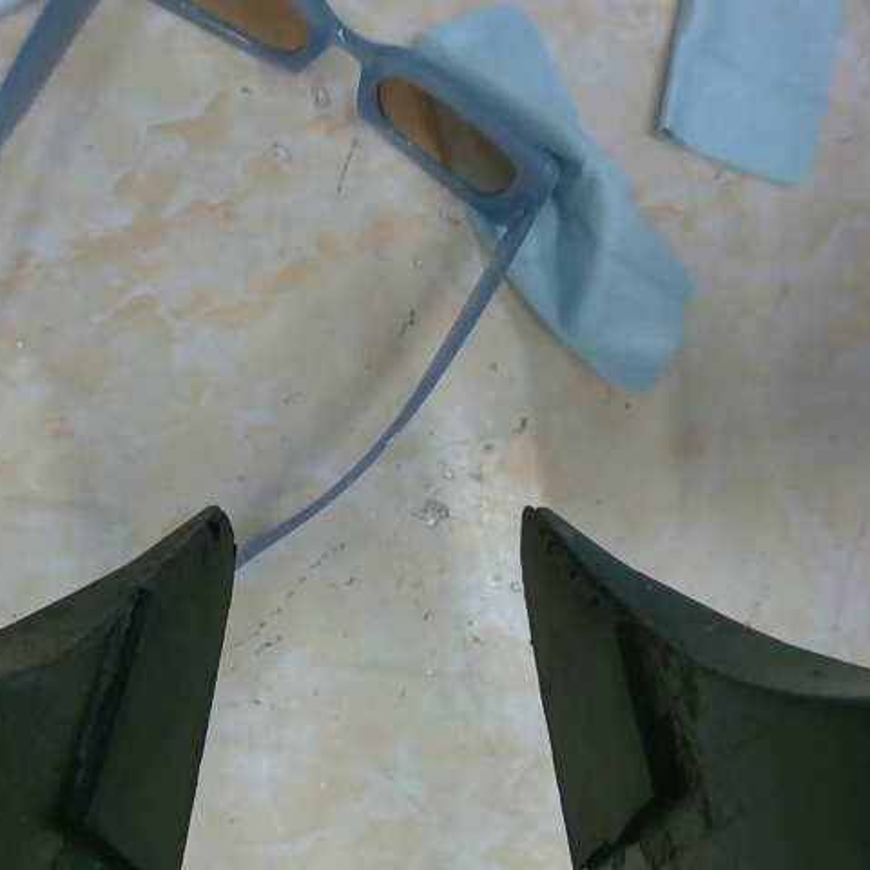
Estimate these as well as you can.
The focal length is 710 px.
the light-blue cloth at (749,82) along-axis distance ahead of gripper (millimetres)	194
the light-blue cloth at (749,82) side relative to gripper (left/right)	right
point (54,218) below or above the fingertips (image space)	above
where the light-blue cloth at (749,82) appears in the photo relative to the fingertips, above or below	above
